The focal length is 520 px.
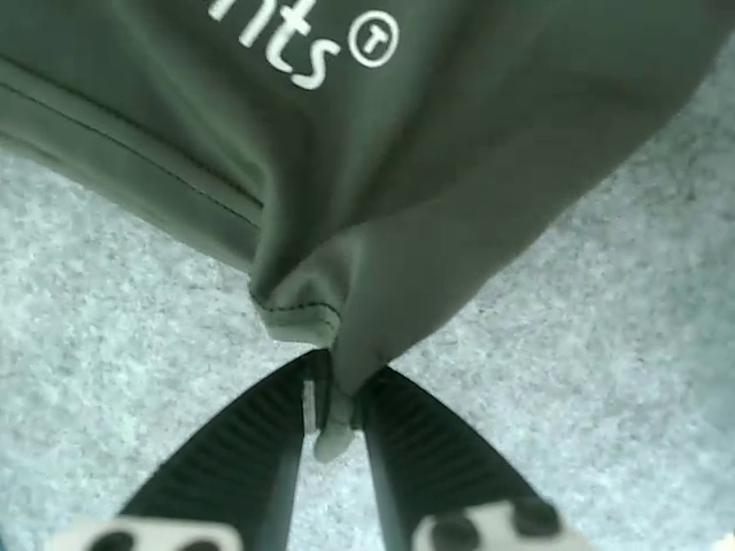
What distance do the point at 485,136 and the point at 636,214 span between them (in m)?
0.05

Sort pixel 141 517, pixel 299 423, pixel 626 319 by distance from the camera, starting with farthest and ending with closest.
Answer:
pixel 626 319 → pixel 299 423 → pixel 141 517

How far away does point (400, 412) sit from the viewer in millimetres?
111

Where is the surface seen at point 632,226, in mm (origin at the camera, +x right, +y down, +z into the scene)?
(77, -13, 148)

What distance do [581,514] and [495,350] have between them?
0.280 ft

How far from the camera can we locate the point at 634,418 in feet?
0.59

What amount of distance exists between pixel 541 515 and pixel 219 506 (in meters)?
0.05

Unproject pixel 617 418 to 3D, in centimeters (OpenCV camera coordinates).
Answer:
(8.8, 5.0, 17.9)

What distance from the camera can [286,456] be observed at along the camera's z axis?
0.325 feet

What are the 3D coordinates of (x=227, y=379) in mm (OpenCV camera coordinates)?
(-39, 32, 158)

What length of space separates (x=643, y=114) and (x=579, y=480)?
0.13m

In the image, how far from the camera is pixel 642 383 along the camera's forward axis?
6.82 inches

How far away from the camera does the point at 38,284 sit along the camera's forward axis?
137mm

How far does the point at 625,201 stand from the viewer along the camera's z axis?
144mm

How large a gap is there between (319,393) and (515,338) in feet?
0.23

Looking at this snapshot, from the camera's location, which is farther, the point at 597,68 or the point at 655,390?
the point at 655,390

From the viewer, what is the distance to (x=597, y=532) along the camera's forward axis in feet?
0.66

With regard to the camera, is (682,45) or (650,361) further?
(650,361)

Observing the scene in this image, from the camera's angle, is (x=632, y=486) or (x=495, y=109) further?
(x=632, y=486)

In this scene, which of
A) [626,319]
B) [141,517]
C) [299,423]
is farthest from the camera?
[626,319]

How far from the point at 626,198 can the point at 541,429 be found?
8.4cm

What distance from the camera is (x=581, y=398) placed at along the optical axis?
17.5 cm

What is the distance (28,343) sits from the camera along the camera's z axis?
145 millimetres
